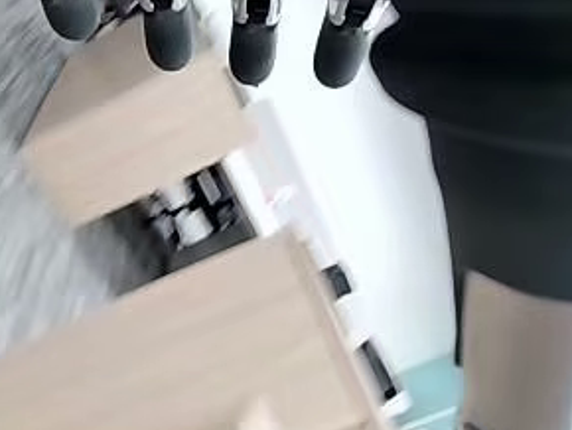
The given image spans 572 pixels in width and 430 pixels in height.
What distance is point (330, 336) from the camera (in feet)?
2.241

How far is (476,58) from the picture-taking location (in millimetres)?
54

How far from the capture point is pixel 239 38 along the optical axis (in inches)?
6.98

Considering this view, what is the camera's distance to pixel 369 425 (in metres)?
0.569

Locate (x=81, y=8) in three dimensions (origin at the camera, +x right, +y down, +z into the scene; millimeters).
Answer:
(-61, -62, 180)

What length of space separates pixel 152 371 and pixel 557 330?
2.372 ft

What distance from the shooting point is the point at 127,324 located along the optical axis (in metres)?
0.841

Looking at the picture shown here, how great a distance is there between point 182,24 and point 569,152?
15.5cm

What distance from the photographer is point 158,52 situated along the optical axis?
0.189m

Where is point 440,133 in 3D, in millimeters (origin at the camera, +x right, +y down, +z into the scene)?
(14, -8, 60)

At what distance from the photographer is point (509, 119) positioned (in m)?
0.053

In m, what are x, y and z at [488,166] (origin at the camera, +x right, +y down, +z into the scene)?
(0.018, -0.004, 0.057)

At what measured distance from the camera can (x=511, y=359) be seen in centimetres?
6.7

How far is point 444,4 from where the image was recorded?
0.175 feet
